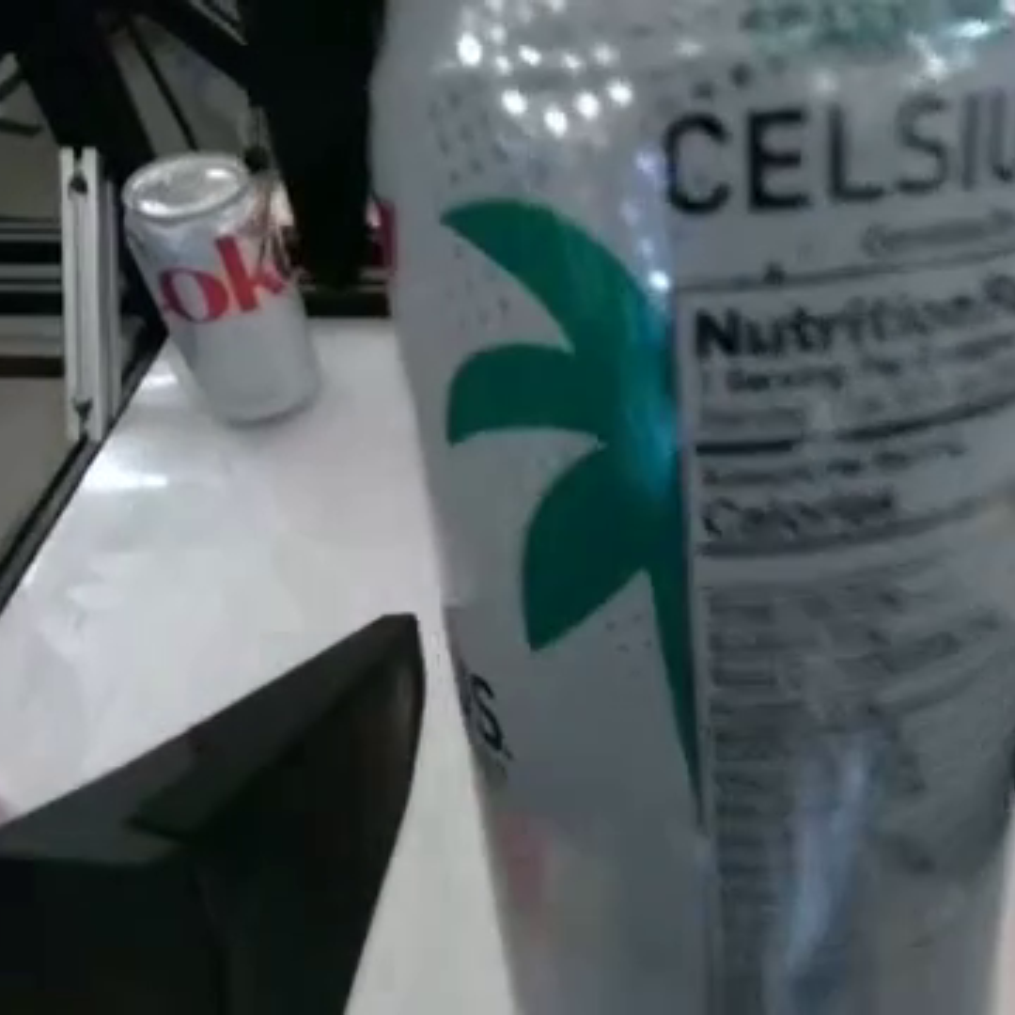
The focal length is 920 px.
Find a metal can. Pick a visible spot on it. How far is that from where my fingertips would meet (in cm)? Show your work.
Where the fingertips would meet: pixel (709, 662), depth ≈ 10.9 cm
Metal can: pixel (204, 235), depth ≈ 41.2 cm
Forward = object depth − fingertip depth = 41.2 − 10.9 = 30.3 cm
Right of the fingertips ≈ -19.9 cm
Down from the fingertips ≈ -14.1 cm
Straight-line distance = √(forward² + right² + down²) = √(30.3² + (-19.9)² + (-14.1)²) = 38.9 cm
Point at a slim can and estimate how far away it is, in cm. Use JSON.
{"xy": [728, 193], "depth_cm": 5.9}
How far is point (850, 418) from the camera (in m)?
0.065
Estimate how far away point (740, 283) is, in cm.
6.1
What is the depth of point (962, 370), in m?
0.065
